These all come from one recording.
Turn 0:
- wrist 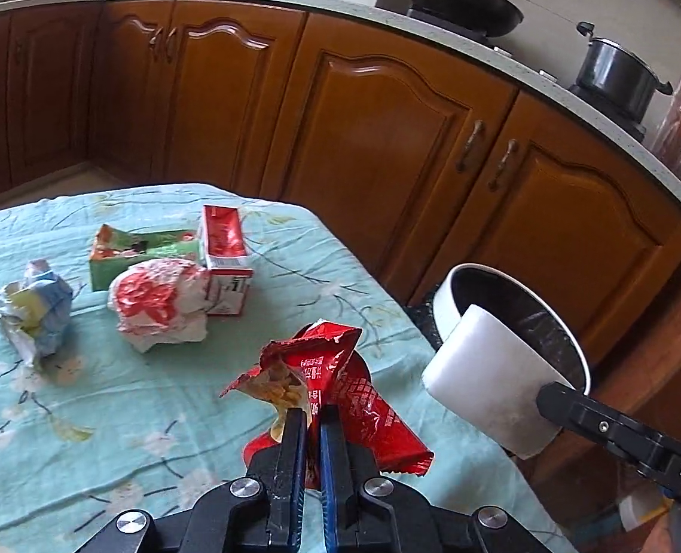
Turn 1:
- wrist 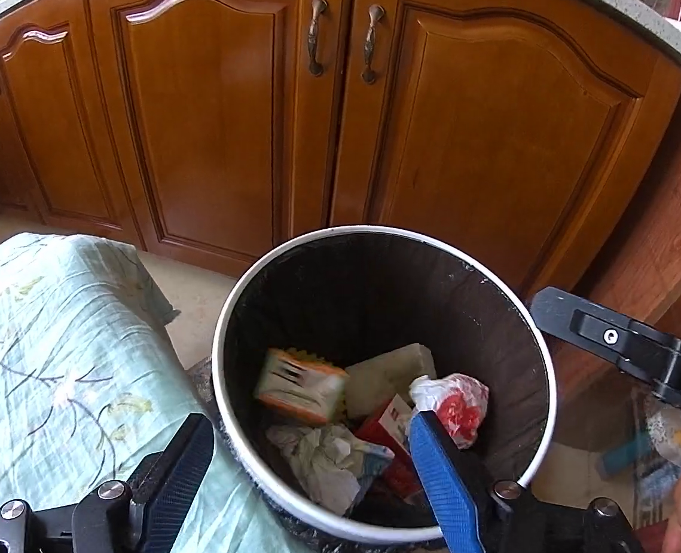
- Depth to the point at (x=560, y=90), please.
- 372mm.
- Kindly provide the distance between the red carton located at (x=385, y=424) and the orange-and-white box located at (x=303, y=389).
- 66mm.
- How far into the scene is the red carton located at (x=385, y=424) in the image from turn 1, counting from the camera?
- 235mm.
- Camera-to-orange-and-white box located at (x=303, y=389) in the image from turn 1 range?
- 214mm.
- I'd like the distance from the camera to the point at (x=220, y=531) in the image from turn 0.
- 56mm.
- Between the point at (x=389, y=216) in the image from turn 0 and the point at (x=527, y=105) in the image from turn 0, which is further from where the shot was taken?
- The point at (x=389, y=216) in the image from turn 0.
